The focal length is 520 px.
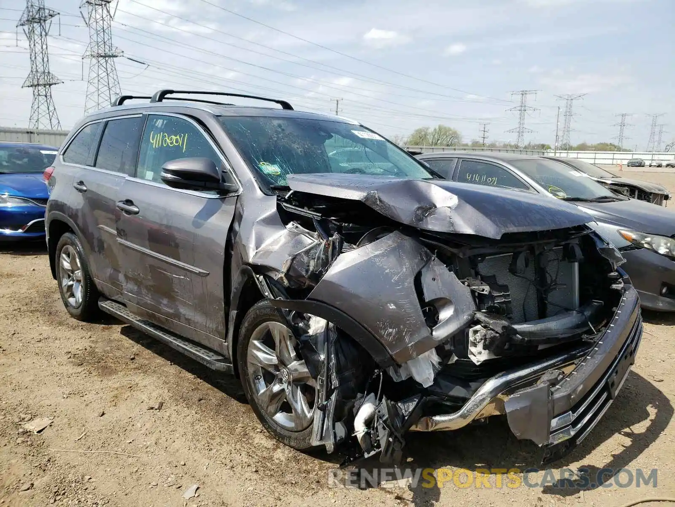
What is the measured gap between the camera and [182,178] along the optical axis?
3.06 metres

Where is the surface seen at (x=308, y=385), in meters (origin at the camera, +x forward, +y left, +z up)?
(2.80, 0.16, -0.70)

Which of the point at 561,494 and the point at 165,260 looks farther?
the point at 165,260

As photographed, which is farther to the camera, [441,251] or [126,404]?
[126,404]

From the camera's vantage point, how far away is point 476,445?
2.97 meters

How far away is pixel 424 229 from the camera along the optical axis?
247cm

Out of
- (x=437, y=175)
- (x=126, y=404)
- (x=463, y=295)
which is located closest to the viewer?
(x=463, y=295)

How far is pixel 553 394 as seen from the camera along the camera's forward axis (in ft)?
7.50

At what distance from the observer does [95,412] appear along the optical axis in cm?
336

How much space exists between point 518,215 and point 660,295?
3.35 metres

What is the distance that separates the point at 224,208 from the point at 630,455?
270 centimetres

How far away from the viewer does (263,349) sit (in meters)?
2.94

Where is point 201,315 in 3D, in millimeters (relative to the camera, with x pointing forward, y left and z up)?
(3350, 868, -398)

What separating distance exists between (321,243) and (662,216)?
469 centimetres

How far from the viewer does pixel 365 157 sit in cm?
394

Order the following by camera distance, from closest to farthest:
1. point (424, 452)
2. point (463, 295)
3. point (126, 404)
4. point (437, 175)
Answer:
1. point (463, 295)
2. point (424, 452)
3. point (126, 404)
4. point (437, 175)

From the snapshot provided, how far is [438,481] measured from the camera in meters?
2.65

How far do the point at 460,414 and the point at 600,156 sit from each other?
76.2 meters

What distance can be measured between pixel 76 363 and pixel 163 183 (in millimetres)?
1657

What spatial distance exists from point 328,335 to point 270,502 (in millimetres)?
843

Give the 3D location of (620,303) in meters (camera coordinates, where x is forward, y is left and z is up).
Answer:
(2.98, -1.61, -0.29)

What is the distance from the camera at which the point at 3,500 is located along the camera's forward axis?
250cm

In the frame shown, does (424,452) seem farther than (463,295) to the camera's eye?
Yes
